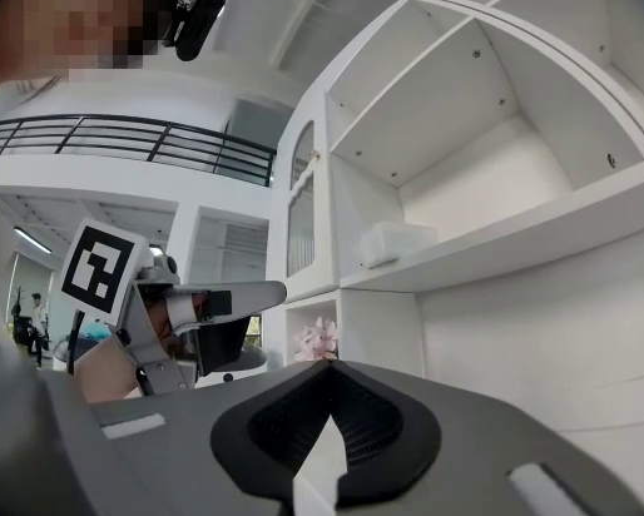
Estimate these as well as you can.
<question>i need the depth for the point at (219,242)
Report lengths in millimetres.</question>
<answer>Depth: 2728 millimetres.</answer>
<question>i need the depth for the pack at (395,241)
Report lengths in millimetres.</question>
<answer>Depth: 223 millimetres.</answer>
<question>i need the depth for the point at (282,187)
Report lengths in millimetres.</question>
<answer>Depth: 1762 millimetres.</answer>
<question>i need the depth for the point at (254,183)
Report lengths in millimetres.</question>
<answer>Depth: 2353 millimetres.</answer>
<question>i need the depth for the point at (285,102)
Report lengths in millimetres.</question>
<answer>Depth: 2913 millimetres.</answer>
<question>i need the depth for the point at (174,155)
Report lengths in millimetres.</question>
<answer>Depth: 1935 millimetres.</answer>
